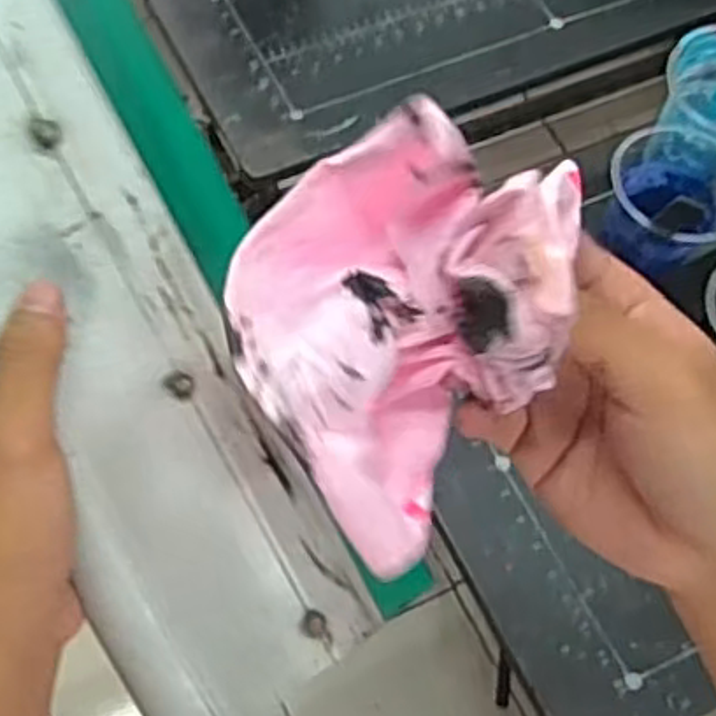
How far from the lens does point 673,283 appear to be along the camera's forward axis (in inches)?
29.20

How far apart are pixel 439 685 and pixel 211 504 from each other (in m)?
1.09

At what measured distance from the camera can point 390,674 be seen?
1.36 metres

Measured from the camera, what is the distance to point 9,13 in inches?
13.44

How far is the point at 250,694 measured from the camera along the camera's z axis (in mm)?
358

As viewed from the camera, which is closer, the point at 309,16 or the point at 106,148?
the point at 106,148

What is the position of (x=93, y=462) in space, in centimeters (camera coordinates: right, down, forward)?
(-9.3, 3.6, 33.7)

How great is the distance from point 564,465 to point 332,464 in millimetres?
106

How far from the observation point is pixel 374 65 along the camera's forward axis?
0.82m

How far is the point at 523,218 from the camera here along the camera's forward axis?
0.962 feet

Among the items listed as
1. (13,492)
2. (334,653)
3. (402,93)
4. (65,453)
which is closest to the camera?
(13,492)

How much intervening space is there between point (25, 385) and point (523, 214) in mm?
164

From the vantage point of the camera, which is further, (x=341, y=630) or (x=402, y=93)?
(x=402, y=93)

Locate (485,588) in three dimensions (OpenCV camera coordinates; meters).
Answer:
(0.079, 0.147, 0.637)

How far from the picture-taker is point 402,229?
1.067 ft

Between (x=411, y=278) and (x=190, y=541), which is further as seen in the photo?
(x=190, y=541)

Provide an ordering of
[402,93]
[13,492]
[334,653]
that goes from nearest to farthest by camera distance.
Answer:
[13,492] → [334,653] → [402,93]

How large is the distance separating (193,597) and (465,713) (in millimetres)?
1101

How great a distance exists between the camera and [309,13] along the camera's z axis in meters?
0.84

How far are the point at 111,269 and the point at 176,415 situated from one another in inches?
2.28

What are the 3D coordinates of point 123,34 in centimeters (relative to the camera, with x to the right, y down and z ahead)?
(-8.8, -12.1, 36.6)

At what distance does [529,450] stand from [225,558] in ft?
0.39

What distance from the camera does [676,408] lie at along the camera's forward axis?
12.36 inches
